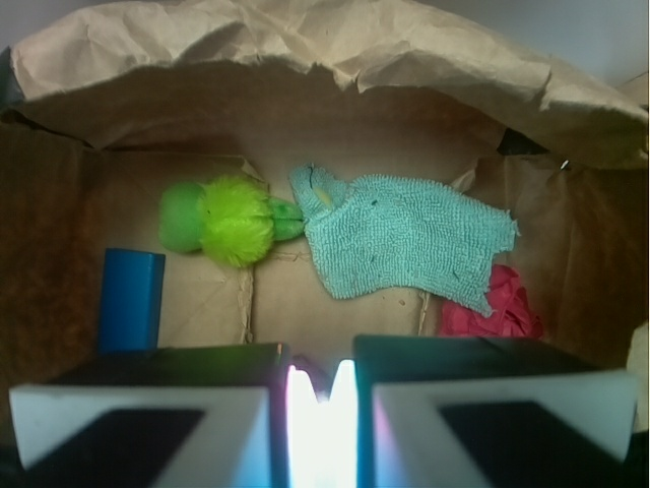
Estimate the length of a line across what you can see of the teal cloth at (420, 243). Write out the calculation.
True size ≈ 10.0 cm
Endpoints: (305, 229), (495, 253)
Size in pixels = √((495 − 305)² + (253 − 229)²) = 192 px
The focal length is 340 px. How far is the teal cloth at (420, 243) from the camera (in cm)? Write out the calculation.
Distance from the camera = focal length × true size ÷ size in pixels = 340 × 10.0 ÷ 192 = 17.7 cm
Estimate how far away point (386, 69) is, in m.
0.098
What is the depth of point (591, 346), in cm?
15.4
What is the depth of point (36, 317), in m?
0.169
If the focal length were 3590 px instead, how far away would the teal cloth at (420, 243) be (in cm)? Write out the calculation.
Distance from the camera = focal length × true size ÷ size in pixels = 3590 × 10.0 ÷ 192 = 187.0 cm
